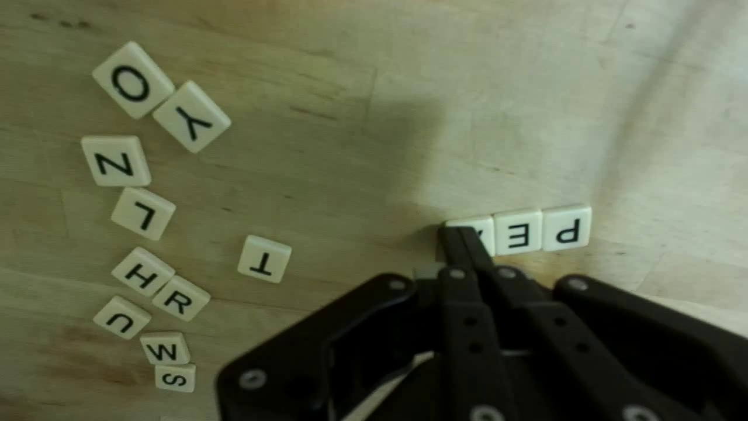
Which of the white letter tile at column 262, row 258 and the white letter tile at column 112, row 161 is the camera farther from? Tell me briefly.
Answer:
The white letter tile at column 262, row 258 is the more distant one.
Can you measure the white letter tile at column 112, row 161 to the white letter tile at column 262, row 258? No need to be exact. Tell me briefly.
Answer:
Close to 0.06 m.
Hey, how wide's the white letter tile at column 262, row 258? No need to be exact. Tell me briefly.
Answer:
Around 0.02 m, I'd say.
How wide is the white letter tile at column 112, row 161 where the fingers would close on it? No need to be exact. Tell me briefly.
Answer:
Maybe 0.02 m.
